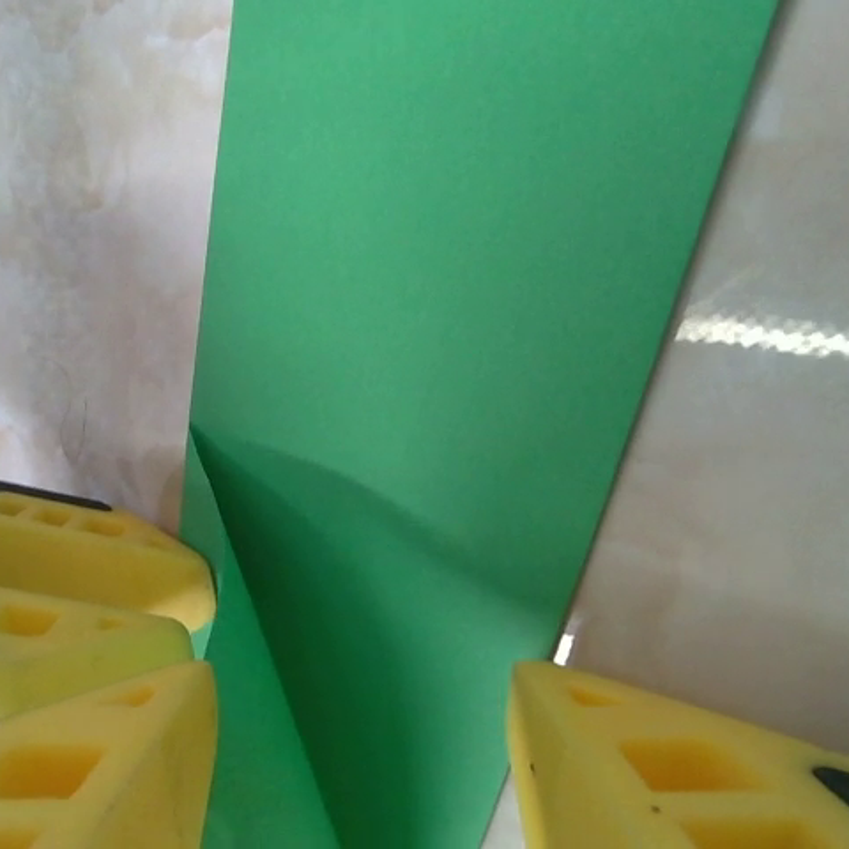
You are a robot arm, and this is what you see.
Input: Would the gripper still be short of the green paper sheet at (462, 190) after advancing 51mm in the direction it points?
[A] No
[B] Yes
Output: A
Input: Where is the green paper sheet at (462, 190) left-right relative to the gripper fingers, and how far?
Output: 1.4cm right
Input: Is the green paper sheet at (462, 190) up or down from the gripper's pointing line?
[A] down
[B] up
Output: B
